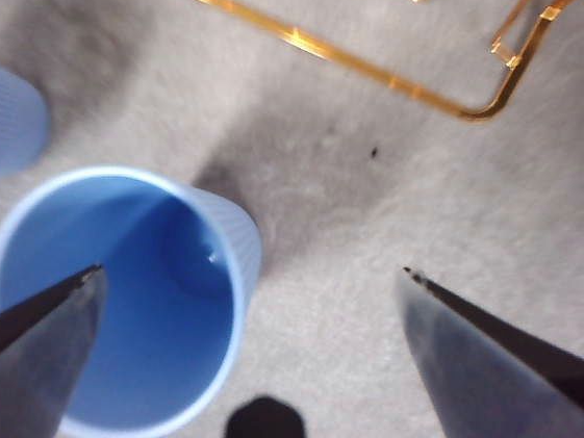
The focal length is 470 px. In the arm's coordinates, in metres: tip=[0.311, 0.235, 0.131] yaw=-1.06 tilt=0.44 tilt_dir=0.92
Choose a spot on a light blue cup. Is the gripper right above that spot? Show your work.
Light blue cup: pixel (178, 248)
Spot straight below the gripper: (301, 253)
Error right in the image ≈ -0.064 m
Error up in the image ≈ 0.000 m
Image right, in the arm's axes = (cos(yaw), sin(yaw)) = (cos(-1.06), sin(-1.06)) = (0.489, -0.872)
Image up, in the arm's axes = (-sin(yaw), cos(yaw)) = (0.872, 0.489)
Move = error right × image right + error up × image up = -0.064 × (0.489, -0.872) + 0.000 × (0.872, 0.489) = (-0.031, 0.056) m
Target = tip + move = (0.311, 0.235) + (-0.031, 0.056) = (0.280, 0.291) m
Distance to move = √((-0.031)² + 0.056²) = 0.064 m
Lined up (within 0.02 m)? 0.064 ≥ 0.02, so no
